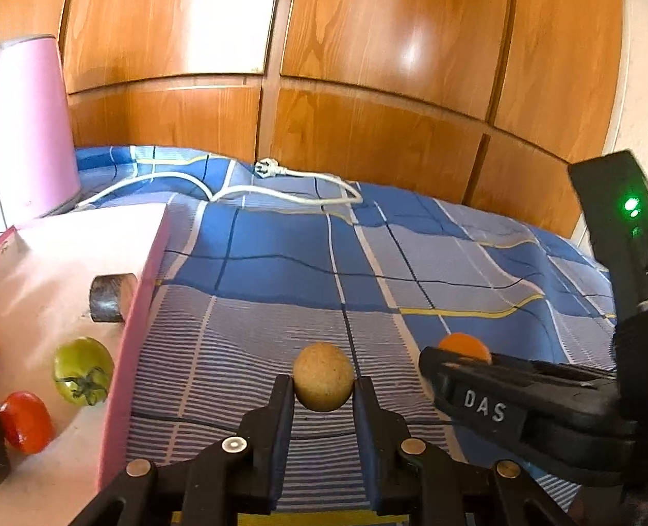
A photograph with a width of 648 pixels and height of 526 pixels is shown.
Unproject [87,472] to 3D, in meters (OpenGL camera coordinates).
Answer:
(-0.101, -0.084, -0.083)

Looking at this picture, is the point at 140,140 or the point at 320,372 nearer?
the point at 320,372

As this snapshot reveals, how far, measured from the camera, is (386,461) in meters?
0.067

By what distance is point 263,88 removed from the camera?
432 mm

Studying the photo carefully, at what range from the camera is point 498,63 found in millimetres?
426

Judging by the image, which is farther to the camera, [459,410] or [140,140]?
[140,140]

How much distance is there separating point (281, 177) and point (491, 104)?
40.2 cm

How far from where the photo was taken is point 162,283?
21.1 cm

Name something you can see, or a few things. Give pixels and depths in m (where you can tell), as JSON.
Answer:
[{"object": "pink-walled tray", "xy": [139, 314], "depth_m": 0.151}, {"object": "orange", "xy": [465, 345], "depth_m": 0.166}, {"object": "pink kettle", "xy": [31, 133]}, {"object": "blue checked cloth", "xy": [273, 262], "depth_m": 0.263}, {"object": "green tomato", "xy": [83, 371], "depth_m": 0.102}, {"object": "red tomato", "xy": [27, 422]}]

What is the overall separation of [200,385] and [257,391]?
0.030 meters

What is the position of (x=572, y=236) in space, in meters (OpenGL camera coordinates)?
(0.651, 0.092, -0.642)

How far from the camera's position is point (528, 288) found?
0.908 feet

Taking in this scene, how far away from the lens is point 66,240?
22.8cm

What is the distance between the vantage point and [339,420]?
0.141 metres

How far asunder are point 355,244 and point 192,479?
11.02 inches

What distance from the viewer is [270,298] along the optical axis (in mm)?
221

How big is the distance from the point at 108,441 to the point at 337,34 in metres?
0.529
